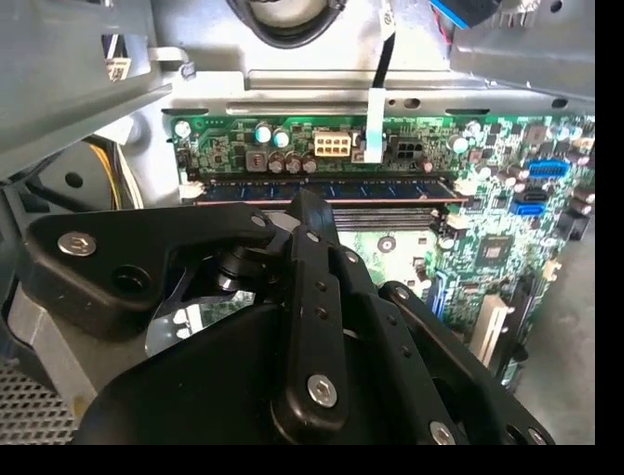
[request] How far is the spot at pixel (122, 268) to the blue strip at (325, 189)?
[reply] Looks like 133 millimetres.
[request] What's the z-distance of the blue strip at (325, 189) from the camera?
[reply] Roughly 191 millimetres.
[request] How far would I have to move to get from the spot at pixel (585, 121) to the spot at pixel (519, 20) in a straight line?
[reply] approx 102 millimetres
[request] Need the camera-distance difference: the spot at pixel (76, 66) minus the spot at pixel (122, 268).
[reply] About 38 millimetres.
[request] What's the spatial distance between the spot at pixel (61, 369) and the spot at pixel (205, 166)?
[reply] It comes to 153 millimetres.
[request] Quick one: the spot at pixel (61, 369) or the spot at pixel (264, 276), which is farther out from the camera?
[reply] The farther one is the spot at pixel (264, 276).
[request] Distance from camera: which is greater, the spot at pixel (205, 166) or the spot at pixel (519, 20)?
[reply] The spot at pixel (205, 166) is deeper.
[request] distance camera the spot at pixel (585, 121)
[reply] It's 201 millimetres away.
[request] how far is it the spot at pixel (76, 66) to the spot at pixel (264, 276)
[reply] 84 millimetres
